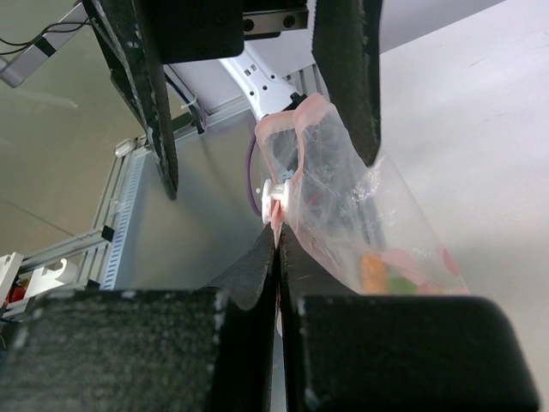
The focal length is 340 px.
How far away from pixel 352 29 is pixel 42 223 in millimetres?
1151

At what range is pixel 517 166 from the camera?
0.417m

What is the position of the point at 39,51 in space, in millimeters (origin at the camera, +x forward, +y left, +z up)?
(552, 399, 259)

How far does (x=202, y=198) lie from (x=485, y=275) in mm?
491

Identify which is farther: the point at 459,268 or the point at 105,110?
the point at 105,110

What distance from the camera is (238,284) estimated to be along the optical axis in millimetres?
85

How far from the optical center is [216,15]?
16.4 cm

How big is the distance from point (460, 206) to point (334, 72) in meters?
0.351

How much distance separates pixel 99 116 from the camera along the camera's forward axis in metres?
0.946

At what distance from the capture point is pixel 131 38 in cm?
11.5

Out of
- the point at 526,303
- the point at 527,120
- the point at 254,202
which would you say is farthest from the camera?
the point at 254,202

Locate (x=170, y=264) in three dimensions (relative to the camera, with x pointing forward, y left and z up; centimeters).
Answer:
(59.9, 19.4, -10.2)

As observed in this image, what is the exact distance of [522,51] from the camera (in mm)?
517

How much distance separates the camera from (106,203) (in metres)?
0.727

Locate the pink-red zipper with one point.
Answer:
(300, 120)

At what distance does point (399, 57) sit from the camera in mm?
646

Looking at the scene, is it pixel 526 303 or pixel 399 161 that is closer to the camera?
pixel 526 303

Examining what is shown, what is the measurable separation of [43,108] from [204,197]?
0.592 meters
